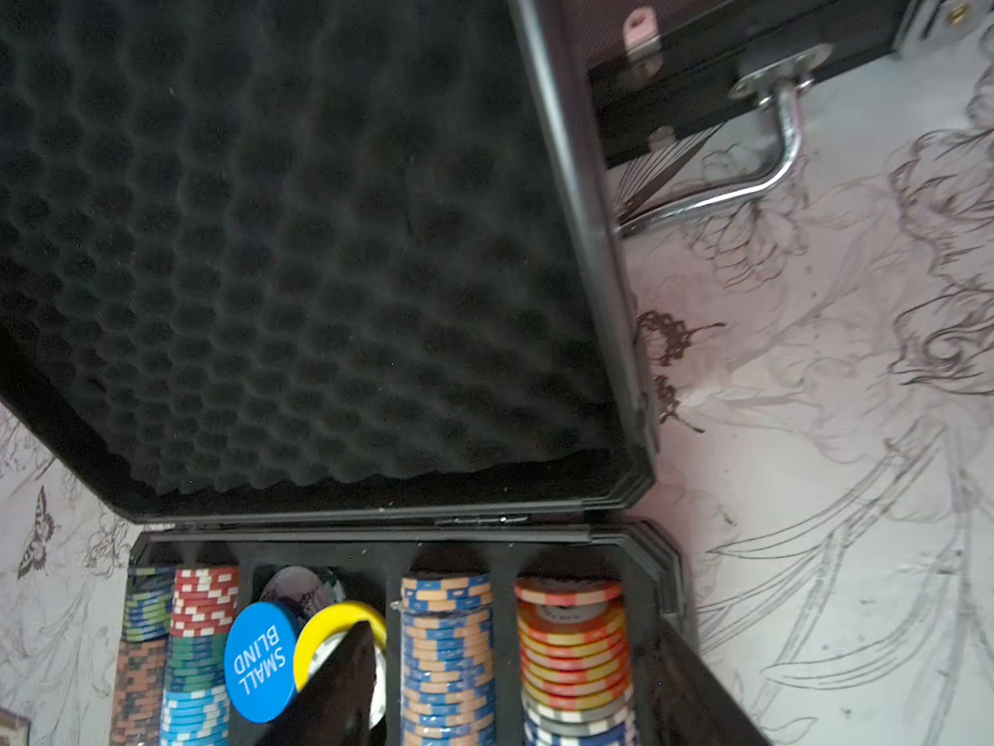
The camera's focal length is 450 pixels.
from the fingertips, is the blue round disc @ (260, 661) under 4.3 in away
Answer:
No.
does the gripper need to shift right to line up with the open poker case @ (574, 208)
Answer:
Yes.
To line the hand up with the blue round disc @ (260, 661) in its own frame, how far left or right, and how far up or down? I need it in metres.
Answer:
0.122 m to the left and 0.118 m down.
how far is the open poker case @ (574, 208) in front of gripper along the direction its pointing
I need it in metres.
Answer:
0.057 m.
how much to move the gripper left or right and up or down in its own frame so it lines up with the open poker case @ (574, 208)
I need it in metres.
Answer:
0.015 m to the right and 0.076 m up.
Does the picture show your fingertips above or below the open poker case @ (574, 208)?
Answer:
Below.
